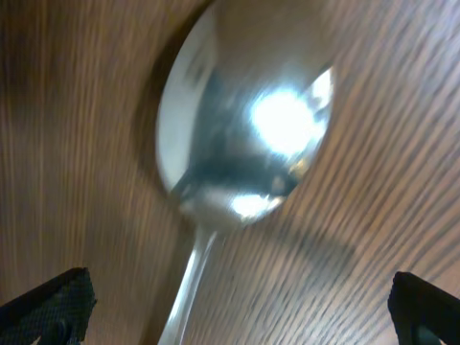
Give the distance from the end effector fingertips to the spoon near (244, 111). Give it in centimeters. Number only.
5.2

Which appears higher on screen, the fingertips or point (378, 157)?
point (378, 157)

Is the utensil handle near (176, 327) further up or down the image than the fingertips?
down

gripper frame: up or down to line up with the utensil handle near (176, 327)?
down

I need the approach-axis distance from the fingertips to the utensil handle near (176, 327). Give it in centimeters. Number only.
1.6

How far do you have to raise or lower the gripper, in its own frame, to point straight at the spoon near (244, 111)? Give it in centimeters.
up 5.1

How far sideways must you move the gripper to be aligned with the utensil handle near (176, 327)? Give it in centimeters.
left 2.5

